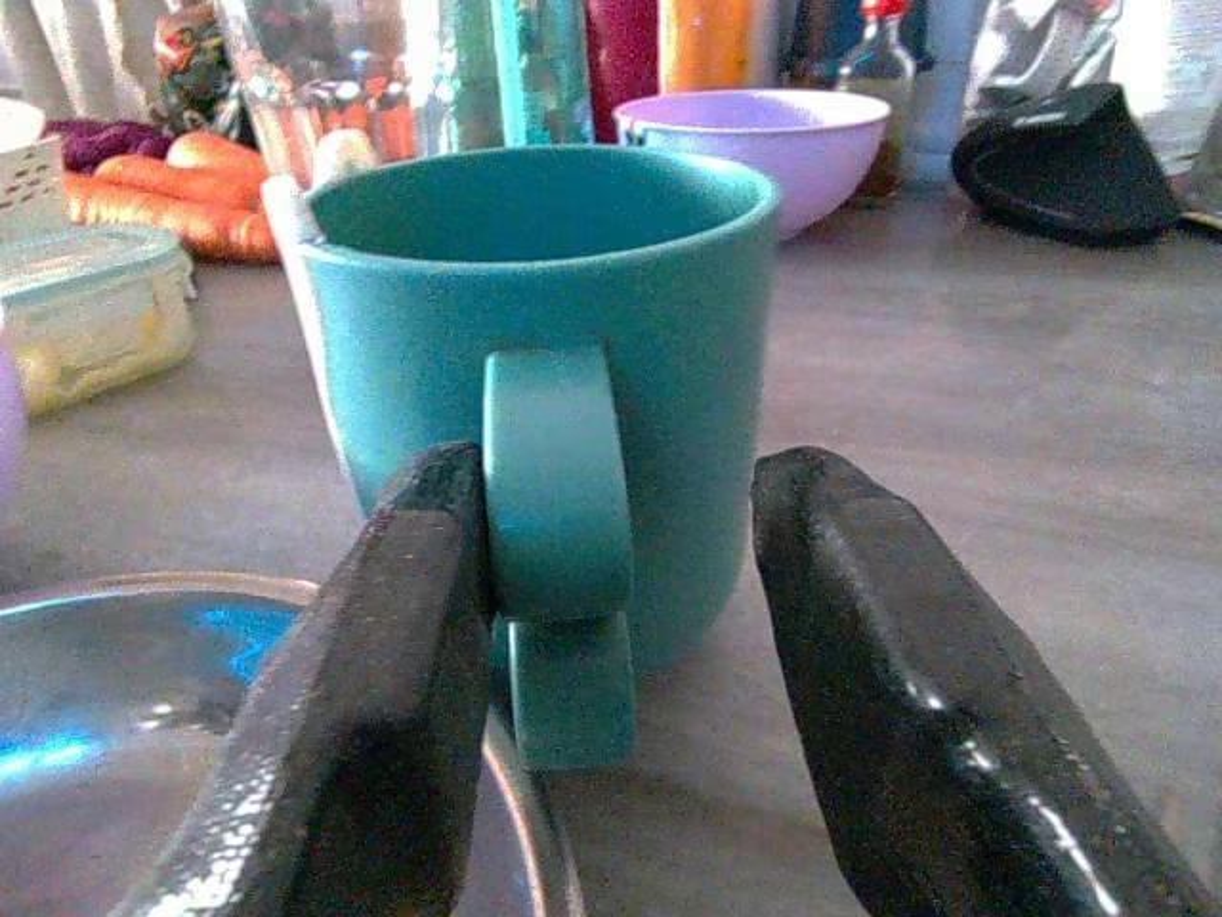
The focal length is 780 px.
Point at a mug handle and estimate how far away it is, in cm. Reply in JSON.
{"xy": [554, 543], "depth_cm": 8.7}
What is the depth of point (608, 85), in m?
0.500
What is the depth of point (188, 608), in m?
0.141
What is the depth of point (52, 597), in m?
0.142
